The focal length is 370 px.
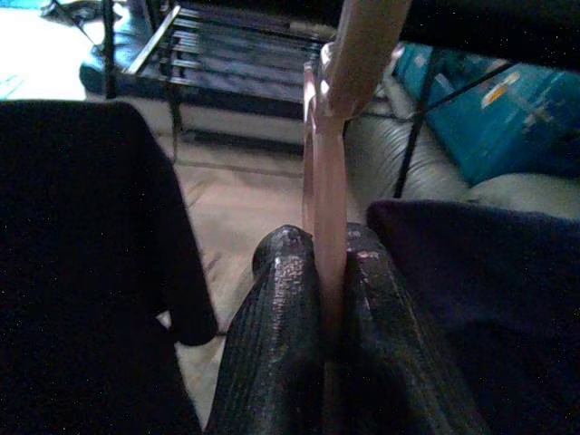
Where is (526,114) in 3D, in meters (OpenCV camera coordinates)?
(0.376, -0.156, 0.585)

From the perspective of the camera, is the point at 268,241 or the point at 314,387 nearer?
the point at 314,387

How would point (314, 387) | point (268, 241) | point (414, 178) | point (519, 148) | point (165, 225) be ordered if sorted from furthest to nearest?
point (414, 178)
point (519, 148)
point (165, 225)
point (268, 241)
point (314, 387)

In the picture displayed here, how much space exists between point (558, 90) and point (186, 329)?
2.077 feet

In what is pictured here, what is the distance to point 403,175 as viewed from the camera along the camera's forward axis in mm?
719

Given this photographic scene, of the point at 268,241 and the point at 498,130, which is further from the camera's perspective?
the point at 498,130

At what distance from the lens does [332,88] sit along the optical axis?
0.224 ft

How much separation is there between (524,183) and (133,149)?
573mm

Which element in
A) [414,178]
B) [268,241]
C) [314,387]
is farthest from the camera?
[414,178]

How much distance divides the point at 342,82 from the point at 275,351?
1.86 inches

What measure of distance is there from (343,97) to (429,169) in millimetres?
752

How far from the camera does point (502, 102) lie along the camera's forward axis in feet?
2.07

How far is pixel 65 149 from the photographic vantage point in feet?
0.75

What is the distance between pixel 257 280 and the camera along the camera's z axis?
7.0 cm

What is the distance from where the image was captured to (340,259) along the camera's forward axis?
7.3 cm

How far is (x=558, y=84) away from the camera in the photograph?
0.56m

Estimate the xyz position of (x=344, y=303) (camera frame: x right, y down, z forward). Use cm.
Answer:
(1.0, 1.7, 7.0)

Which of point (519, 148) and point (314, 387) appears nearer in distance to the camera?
point (314, 387)

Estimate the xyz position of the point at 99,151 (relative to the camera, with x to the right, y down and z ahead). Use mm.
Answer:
(-130, -41, 249)

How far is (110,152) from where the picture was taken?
258mm

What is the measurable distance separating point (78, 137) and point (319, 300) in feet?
0.75

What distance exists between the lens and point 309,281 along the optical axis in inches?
2.64

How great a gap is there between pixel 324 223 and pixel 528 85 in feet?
2.18
